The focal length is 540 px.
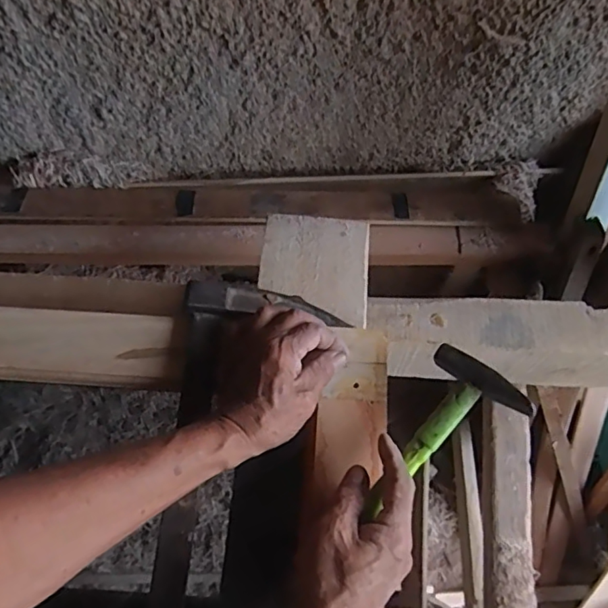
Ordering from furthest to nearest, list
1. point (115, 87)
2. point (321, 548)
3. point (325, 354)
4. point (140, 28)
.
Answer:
point (115, 87) > point (140, 28) > point (325, 354) > point (321, 548)

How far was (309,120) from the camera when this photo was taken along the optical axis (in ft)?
2.46

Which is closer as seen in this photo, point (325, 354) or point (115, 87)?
point (325, 354)

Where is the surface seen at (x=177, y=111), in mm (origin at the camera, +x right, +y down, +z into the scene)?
(-174, -264, 736)

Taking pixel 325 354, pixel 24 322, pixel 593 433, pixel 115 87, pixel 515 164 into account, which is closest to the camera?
pixel 325 354

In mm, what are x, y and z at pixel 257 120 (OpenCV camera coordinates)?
(-66, -256, 749)

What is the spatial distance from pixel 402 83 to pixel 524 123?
0.20 meters

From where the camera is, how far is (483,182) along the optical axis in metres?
0.80

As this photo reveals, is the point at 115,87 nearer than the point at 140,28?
No

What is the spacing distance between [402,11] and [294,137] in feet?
0.77

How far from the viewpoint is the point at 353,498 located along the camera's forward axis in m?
0.41

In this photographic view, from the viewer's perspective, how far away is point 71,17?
60.6 cm

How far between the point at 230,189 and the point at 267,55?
20.0cm

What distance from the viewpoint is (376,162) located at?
0.82 metres

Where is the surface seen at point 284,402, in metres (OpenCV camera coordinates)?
(-0.016, 0.081, 0.437)

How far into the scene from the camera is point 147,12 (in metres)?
0.60

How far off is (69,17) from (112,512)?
0.54 m

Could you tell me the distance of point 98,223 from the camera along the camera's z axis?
2.508ft

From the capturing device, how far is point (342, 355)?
48.4 centimetres

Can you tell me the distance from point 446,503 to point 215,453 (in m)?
0.83

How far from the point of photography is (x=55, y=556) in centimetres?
34.2

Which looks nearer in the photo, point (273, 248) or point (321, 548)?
point (321, 548)

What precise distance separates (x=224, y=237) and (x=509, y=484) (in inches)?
19.30
